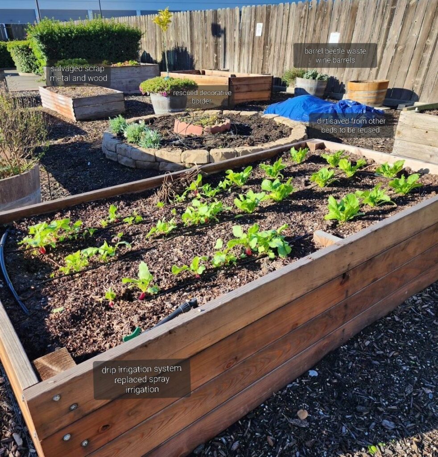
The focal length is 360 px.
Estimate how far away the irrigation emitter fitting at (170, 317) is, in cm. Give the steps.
Endpoints: (122, 339), (197, 302)
Real span: about 38.1 cm
Span in the image = sqrt((197 - 122)^2 + (339 - 302)^2) = 84 px
Depth = focal length * real span / span in the image = 360 * 38.1 / 84 = 163.3 cm
